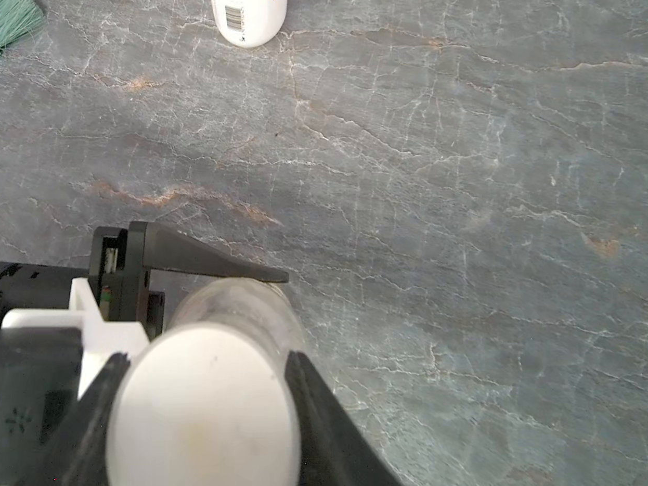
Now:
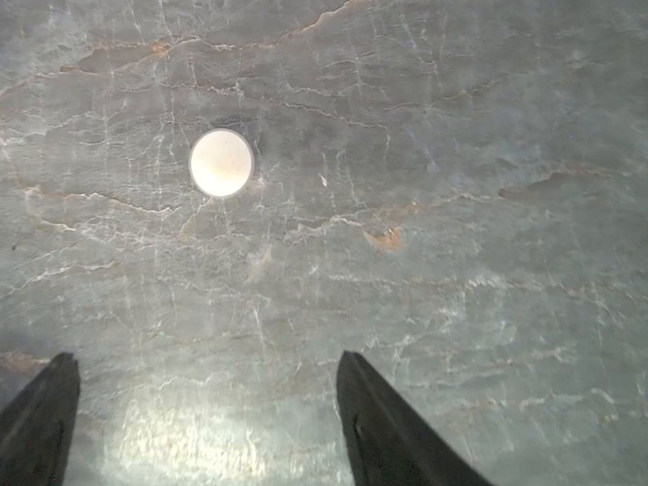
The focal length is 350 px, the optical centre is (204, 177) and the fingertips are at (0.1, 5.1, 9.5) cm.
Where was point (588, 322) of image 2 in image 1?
out of view
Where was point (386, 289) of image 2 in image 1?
[592, 284]
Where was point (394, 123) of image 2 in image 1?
[630, 161]
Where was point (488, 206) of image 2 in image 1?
out of view
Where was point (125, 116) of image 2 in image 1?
[393, 78]
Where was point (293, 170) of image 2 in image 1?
[526, 163]
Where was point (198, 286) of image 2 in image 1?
[419, 217]
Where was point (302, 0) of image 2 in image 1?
[566, 49]
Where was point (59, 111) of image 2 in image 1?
[340, 58]
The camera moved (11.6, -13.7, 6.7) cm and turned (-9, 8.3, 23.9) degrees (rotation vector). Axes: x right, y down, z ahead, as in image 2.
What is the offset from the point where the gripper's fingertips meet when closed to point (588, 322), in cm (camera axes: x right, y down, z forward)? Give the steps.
Same point in image 1: out of view, so can't triangulate
Depth by eye ~ 19.2 cm
Right of the camera ~ 21.1 cm
Down from the camera ~ 7.5 cm
From the fingertips = (right, down, depth) - fingertips = (21.1, 7.5, 19.2) - (0.1, 5.1, 9.5) = (21.0, 2.4, 9.7) cm
Between the fingers? no
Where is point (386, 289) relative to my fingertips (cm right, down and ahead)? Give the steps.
Same point in image 1: (592, 284)
Lens distortion: small
Corrected for the turn = (592, 284) rotated by (9, -8.3, -23.9) degrees = (493, 85)
Shift in y = 85 - 289 = -204 px
Pixels from centre = 85 - 177 = -92 px
Depth = (focal length * move down - pixels from centre * move ahead) / shift = (350 * (-13.7) - (-92) * 6.7) / (-204) = (-4795 - (-616.4)) / (-204) = -4178.6 / (-204) = 20.5 cm
Right of the camera ~ 10.7 cm
Down from the camera ~ 6.1 cm
From the fingertips = (right, down, depth) - fingertips = (10.7, 6.1, 20.5) - (0.1, 5.1, 9.5) = (10.6, 1.0, 11.0) cm
Between the fingers? no
